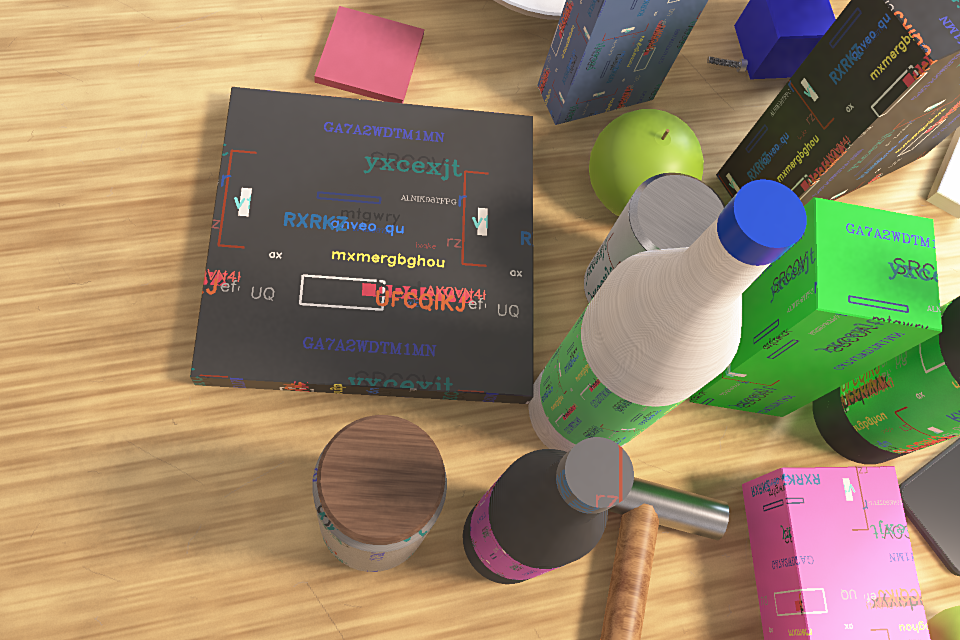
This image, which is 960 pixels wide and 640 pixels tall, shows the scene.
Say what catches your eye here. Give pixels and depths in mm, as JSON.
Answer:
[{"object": "jar", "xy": [378, 491], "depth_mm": 439}, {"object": "box", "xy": [831, 308], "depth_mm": 465}]

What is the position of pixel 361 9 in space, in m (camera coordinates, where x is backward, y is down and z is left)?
(-0.717, -0.254, 0.097)

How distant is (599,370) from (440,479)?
10.1 cm

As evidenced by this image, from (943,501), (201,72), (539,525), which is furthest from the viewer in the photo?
(201,72)

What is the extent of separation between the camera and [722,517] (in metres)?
0.58

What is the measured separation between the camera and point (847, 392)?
0.60 meters

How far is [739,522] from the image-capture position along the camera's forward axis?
611 millimetres

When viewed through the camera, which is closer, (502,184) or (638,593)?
(638,593)

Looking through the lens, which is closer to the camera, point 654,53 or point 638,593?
point 638,593

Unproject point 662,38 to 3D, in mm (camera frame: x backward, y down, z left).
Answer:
(-640, -205, -133)

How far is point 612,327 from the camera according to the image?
43.7 cm

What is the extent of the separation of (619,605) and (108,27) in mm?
567

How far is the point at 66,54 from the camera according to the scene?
26.18 inches

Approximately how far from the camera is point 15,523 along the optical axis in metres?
0.55

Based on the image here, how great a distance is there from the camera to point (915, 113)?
1.901ft

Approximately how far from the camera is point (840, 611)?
1.758 feet

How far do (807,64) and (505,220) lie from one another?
22.7 centimetres

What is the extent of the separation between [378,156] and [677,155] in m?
0.22
